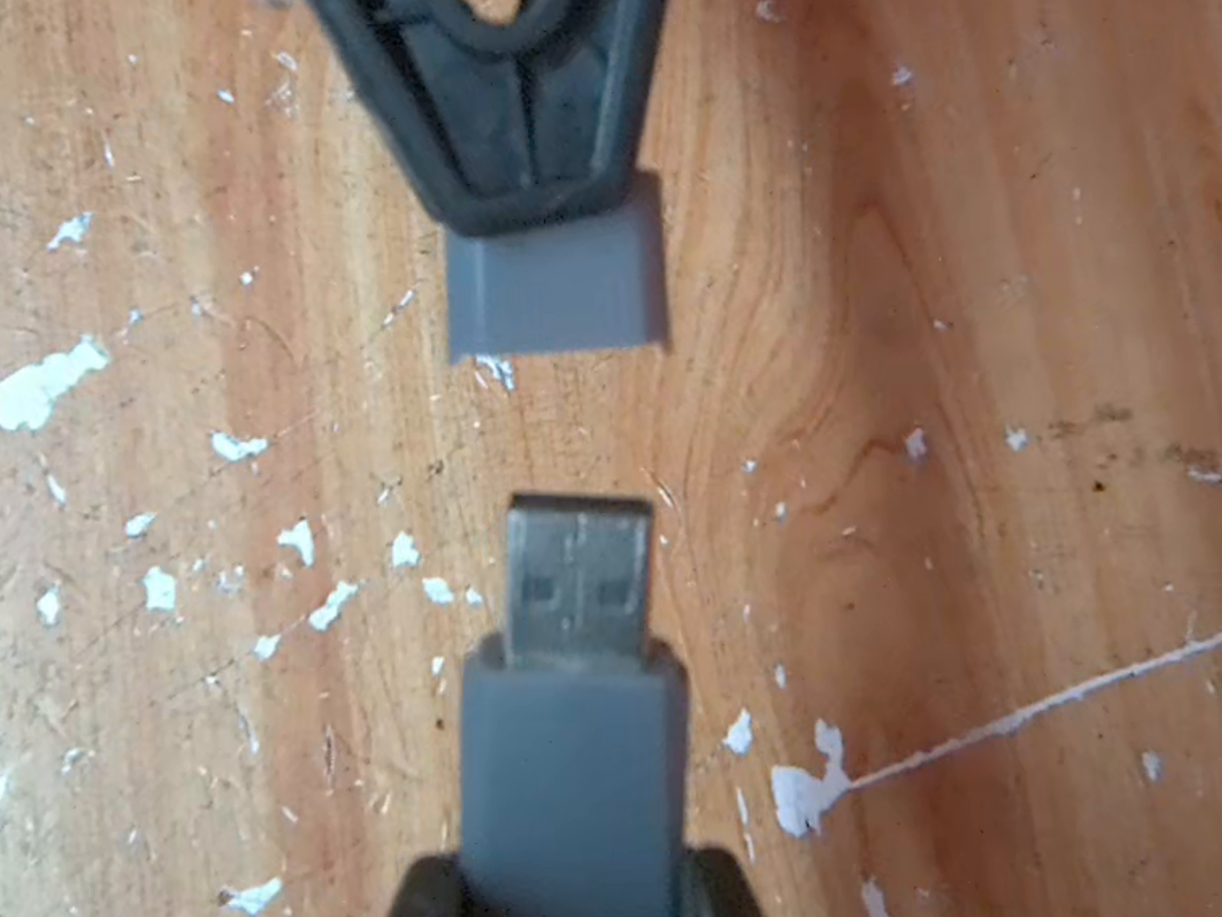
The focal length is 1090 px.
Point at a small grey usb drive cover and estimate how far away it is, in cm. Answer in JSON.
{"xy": [554, 291], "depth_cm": 9.0}
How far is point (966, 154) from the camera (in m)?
0.208
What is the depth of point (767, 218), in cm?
20.2
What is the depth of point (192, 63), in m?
0.197
